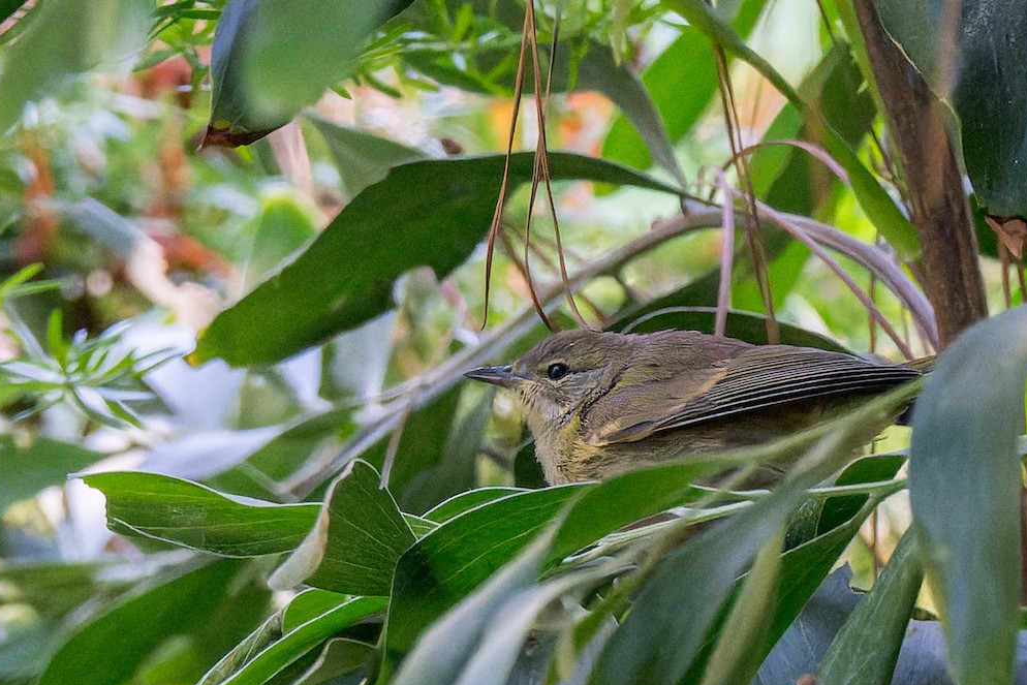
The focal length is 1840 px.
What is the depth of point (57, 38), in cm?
17.8
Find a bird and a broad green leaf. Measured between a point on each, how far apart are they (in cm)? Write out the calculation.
Bird: at (681, 397), depth ≈ 31.9 cm
Broad green leaf: at (382, 249), depth ≈ 30.2 cm
Gap in the image plane ≈ 5.6 cm
Depth gap = 31.9 - 30.2 = 1.7 cm
Straight-line distance = √(gap in the image plane² + depth gap²) = √(5.6² + 1.7²) = 5.9 cm
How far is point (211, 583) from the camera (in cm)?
31.8
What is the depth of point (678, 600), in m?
0.195
